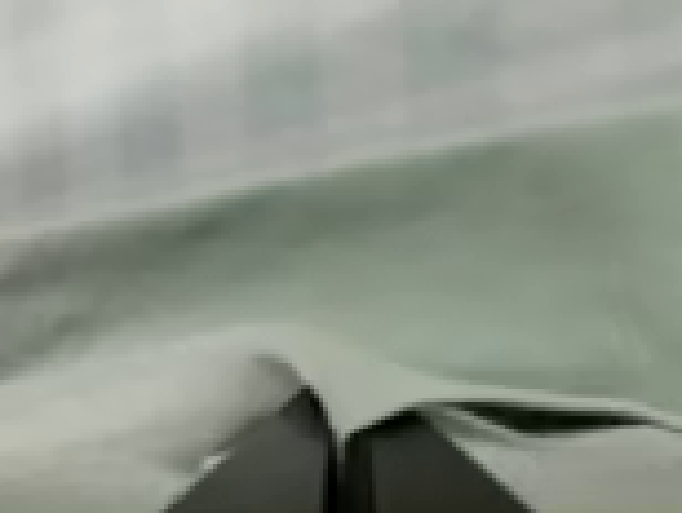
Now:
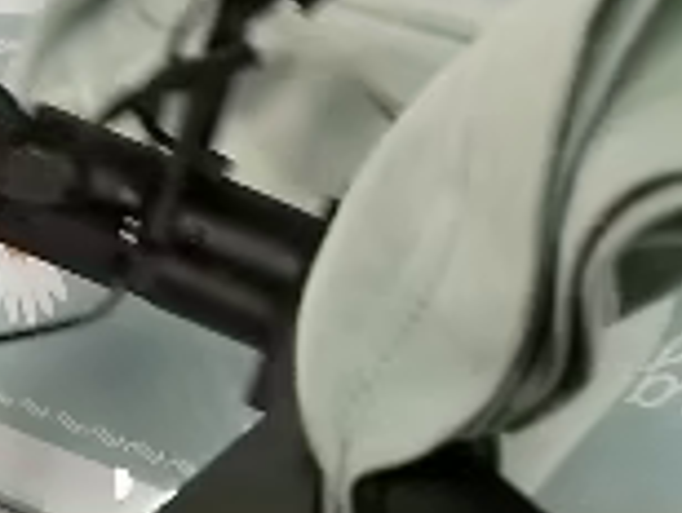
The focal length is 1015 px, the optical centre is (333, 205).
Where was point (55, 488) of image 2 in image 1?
out of view
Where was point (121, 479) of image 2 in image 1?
out of view
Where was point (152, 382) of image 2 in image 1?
out of view
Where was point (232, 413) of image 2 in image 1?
out of view
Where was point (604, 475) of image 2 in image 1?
out of view
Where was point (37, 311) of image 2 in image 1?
out of view
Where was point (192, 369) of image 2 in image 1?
out of view
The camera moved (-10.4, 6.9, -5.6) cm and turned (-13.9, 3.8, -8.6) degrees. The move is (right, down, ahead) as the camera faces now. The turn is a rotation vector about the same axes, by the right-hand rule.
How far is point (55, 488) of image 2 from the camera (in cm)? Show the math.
In image 1: out of view, so can't triangulate
Depth by eye ~ 65.7 cm
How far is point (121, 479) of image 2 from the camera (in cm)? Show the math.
In image 1: out of view, so can't triangulate
Depth by eye ~ 61.7 cm
